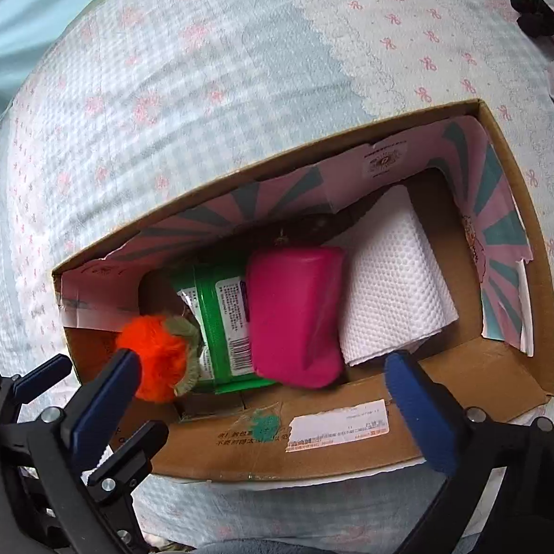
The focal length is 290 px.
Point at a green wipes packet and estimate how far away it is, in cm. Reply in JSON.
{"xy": [214, 291], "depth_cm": 21.3}
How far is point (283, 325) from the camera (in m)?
0.191
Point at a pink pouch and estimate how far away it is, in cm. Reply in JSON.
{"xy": [293, 285], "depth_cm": 18.6}
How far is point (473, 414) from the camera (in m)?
0.062
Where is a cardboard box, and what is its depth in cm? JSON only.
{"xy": [489, 375], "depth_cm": 13.1}
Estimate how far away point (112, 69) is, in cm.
28.6
